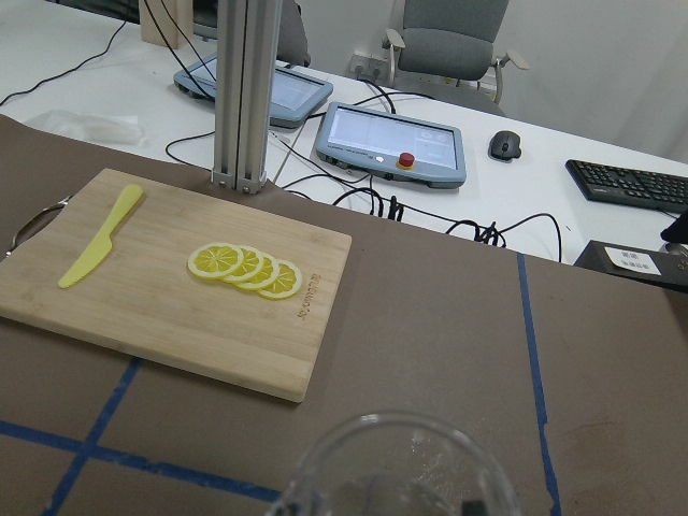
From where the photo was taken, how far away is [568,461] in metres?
0.470

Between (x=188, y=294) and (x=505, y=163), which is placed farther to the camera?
(x=505, y=163)

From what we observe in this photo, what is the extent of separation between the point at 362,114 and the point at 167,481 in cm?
85.9

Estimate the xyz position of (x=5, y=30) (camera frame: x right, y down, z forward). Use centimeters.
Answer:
(-77.3, -51.5, 112.4)

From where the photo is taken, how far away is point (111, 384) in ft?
1.447

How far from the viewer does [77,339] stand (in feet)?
1.530

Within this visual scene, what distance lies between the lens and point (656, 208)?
1068 mm

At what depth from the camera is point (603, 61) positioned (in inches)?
90.60

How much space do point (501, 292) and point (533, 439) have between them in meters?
0.197

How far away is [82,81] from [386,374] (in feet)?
3.015

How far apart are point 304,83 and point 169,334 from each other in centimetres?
81.9

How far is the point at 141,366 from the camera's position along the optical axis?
0.459m

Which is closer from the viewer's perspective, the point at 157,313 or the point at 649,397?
the point at 157,313

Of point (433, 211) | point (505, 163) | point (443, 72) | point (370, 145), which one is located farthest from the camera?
point (443, 72)

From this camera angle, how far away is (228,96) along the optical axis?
58.2 centimetres

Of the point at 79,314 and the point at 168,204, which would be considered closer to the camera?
the point at 79,314

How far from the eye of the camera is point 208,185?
65.9 cm

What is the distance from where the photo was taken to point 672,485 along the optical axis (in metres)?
0.472

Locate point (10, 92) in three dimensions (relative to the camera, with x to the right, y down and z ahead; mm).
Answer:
(-638, -311, 941)

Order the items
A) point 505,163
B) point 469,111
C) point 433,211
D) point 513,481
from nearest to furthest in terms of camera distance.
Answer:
point 513,481
point 433,211
point 505,163
point 469,111

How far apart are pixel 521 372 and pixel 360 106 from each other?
28.89 inches

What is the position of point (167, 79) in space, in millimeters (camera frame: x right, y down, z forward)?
(-392, -391, 1094)

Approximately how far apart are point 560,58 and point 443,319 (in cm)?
219.9
